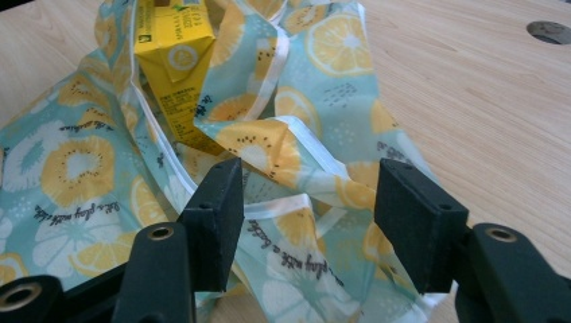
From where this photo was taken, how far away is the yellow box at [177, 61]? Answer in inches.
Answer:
6.1
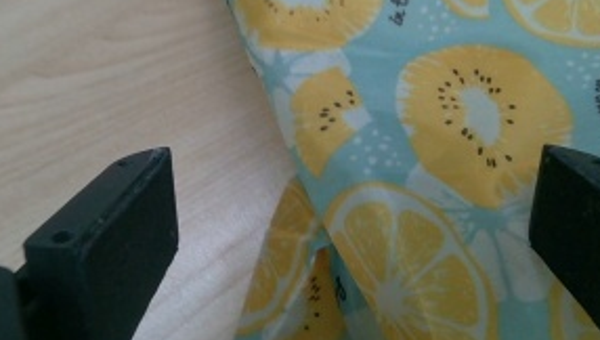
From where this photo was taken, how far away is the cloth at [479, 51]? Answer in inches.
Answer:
5.2
